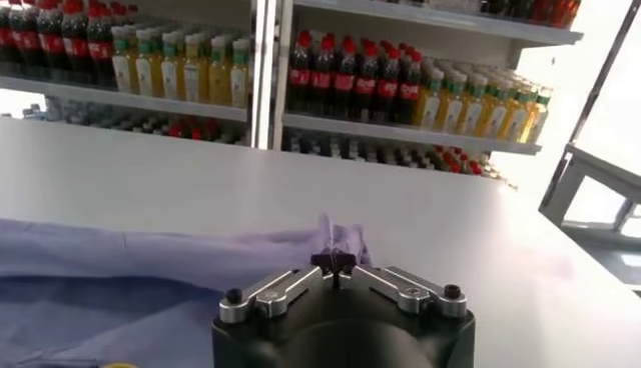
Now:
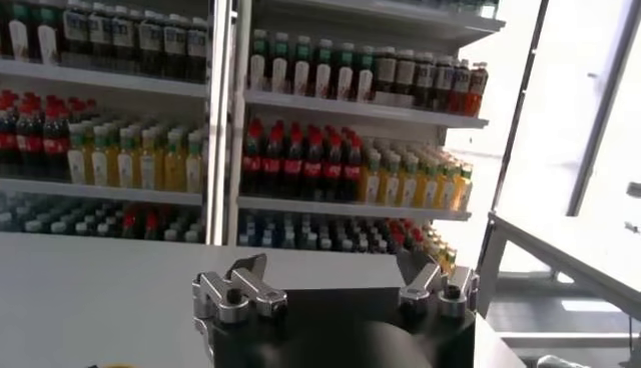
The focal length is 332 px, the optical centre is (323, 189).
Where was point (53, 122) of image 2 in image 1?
[96, 24]
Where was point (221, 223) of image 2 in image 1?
[266, 142]
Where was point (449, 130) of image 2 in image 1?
[525, 51]
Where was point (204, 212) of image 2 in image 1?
[249, 130]
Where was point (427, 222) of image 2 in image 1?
[484, 156]
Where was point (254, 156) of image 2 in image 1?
[303, 69]
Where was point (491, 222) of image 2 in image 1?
[566, 156]
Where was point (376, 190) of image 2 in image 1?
[434, 114]
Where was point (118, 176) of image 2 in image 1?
[163, 86]
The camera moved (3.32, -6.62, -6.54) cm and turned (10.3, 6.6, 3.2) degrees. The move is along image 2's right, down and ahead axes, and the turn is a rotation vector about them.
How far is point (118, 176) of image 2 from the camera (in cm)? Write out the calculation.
In image 1: (163, 86)
Lens distortion: small
Corrected for the turn = (163, 86) rotated by (-10.3, -6.6, -3.2) degrees = (116, 154)
Shift in y = 154 - 176 = -22 px
Pixels from centre = 154 - 189 = -35 px
Depth = (focal length * move down - pixels from centre * move ahead) / shift = (332 * (-6.62) - (-35) * (-6.54)) / (-22) = (-2197.84 - 228.9) / (-22) = -2426.74 / (-22) = 110.3 cm
